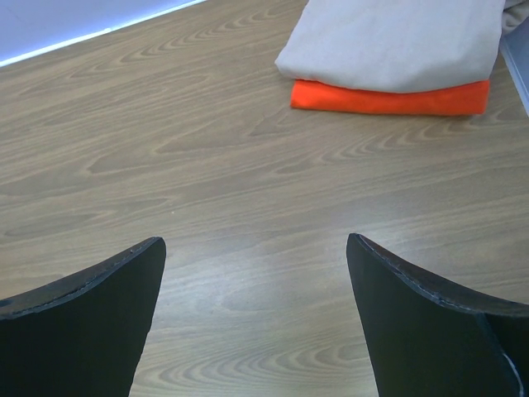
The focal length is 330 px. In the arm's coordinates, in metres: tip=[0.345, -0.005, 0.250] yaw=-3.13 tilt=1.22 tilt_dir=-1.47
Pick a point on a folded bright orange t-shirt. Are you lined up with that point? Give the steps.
Folded bright orange t-shirt: pixel (388, 96)
Going straight down, the gripper lands at: (309, 284)
Offset right in the picture ~ 0.101 m
Offset up in the picture ~ 0.189 m
Picture right, in the arm's axes = (cos(yaw), sin(yaw)) = (cos(-3.13), sin(-3.13)) = (-1.000, -0.012)
Picture up, in the arm's axes = (-sin(yaw), cos(yaw)) = (0.012, -1.000)
Move = offset right * picture right + offset up * picture up = 0.101 * (-1.000, -0.012) + 0.189 * (0.012, -1.000) = (-0.099, -0.190) m
New position = tip + move = (0.345, -0.005) + (-0.099, -0.190) = (0.246, -0.195) m
Distance to move = sqrt((-0.099)**2 + (-0.190)**2) = 0.214 m
Lined up (within 0.02 m)? 0.214 >= 0.02, so no
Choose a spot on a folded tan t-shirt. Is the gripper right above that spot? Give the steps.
Folded tan t-shirt: pixel (397, 40)
Going straight down, the gripper lands at: (309, 284)
Offset right in the picture ~ 0.110 m
Offset up in the picture ~ 0.224 m
Picture right, in the arm's axes = (cos(yaw), sin(yaw)) = (cos(-3.13), sin(-3.13)) = (-1.000, -0.012)
Picture up, in the arm's axes = (-sin(yaw), cos(yaw)) = (0.012, -1.000)
Move = offset right * picture right + offset up * picture up = 0.110 * (-1.000, -0.012) + 0.224 * (0.012, -1.000) = (-0.107, -0.225) m
New position = tip + move = (0.345, -0.005) + (-0.107, -0.225) = (0.238, -0.230) m
Distance to move = sqrt((-0.107)**2 + (-0.225)**2) = 0.249 m
Lined up (within 0.02 m)? 0.249 >= 0.02, so no
